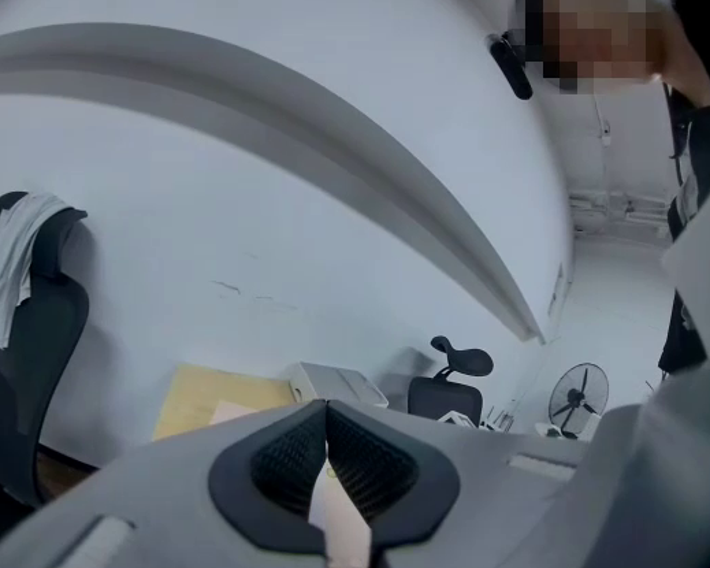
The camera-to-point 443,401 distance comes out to 815 millimetres.
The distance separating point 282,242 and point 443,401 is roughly 920 millimetres.
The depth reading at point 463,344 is 1175 millimetres.
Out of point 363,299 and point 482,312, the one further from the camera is point 482,312.
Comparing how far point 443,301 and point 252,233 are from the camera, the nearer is point 252,233.
